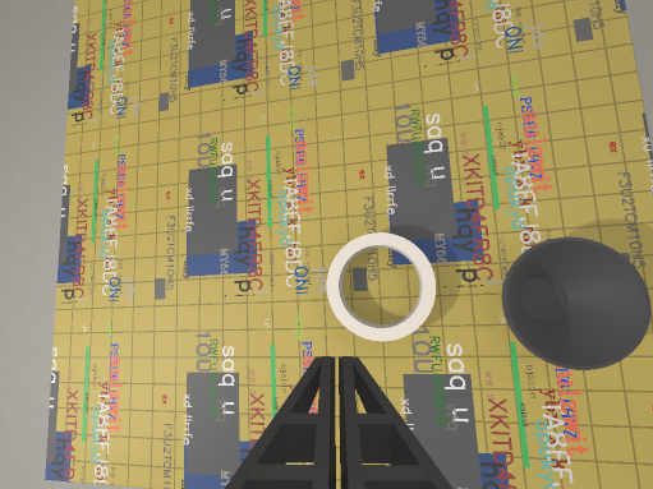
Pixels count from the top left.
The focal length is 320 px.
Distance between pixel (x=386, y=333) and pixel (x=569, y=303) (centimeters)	16
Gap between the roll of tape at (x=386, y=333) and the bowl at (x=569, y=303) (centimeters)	5
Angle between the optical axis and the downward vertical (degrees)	13
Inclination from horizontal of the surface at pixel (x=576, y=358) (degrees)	63
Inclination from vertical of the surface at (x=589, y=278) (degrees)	32
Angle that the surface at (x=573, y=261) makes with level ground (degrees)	58
